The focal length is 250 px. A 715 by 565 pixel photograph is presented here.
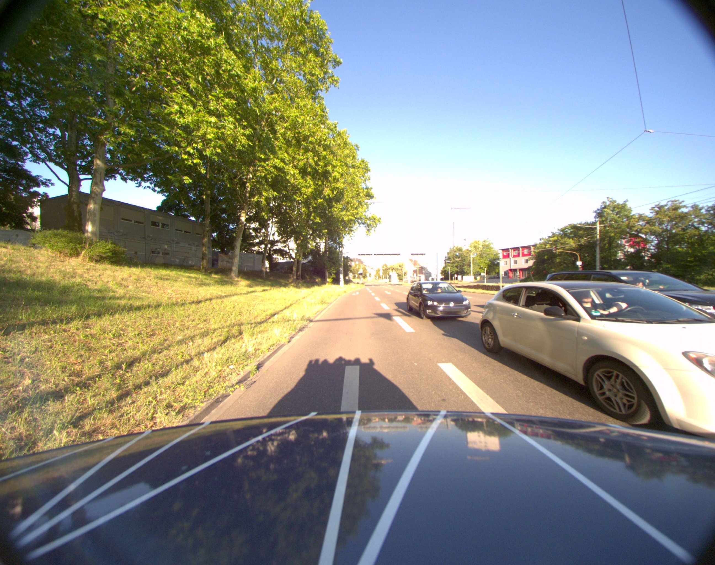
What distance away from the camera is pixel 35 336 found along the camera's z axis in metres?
4.57

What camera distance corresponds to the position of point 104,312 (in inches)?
253

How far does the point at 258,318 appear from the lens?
1020 cm

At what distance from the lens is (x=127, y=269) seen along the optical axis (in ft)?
40.4

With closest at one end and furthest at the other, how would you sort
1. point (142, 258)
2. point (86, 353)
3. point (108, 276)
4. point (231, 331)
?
point (86, 353) < point (231, 331) < point (108, 276) < point (142, 258)

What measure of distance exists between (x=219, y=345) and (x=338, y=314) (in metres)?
6.75

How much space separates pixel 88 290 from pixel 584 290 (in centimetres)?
1275

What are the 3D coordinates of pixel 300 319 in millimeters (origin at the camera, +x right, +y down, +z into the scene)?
(-2461, 1415, 10537)

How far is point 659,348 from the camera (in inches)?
97.4

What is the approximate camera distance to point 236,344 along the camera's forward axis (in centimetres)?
633

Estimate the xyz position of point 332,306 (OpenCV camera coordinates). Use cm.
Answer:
(-169, 139, 1622)

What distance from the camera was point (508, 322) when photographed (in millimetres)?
4376

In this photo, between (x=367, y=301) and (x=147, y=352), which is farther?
(x=367, y=301)

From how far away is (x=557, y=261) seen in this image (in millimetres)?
50691

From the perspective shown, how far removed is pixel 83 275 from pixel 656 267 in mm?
56954

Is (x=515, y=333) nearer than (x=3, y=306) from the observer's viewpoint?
Yes

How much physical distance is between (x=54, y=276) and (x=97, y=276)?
4.93 ft

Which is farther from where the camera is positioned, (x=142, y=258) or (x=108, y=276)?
(x=142, y=258)

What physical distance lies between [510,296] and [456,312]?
406 centimetres

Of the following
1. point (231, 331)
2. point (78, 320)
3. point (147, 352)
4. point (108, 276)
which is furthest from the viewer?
point (108, 276)

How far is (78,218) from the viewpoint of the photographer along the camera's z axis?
664 inches

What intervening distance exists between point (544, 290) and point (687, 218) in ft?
166

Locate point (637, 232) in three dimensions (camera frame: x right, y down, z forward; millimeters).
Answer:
(41367, -7853, 37319)
